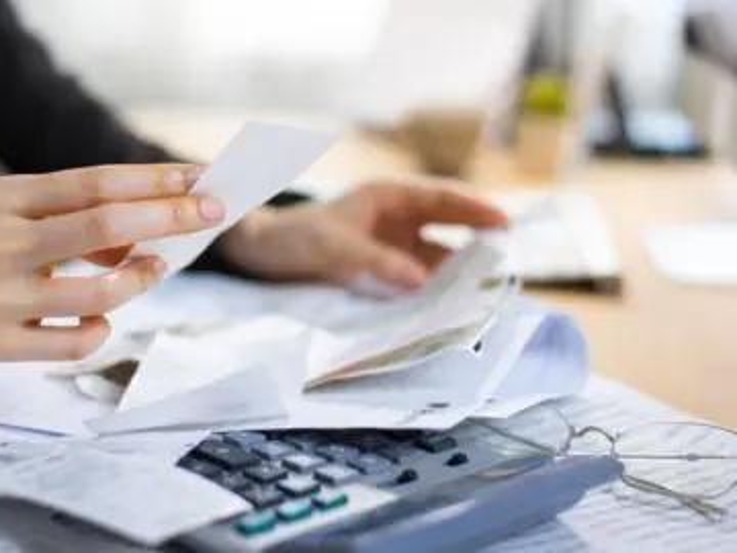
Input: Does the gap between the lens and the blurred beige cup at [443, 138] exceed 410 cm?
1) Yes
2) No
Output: 2
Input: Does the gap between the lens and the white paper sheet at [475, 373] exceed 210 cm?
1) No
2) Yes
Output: 1
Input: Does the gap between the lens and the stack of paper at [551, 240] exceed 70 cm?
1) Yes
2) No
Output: 1
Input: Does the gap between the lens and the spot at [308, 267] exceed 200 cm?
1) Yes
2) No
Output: 2
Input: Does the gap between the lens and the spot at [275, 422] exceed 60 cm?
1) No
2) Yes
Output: 2
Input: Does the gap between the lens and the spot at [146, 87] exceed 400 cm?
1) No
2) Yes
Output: 1
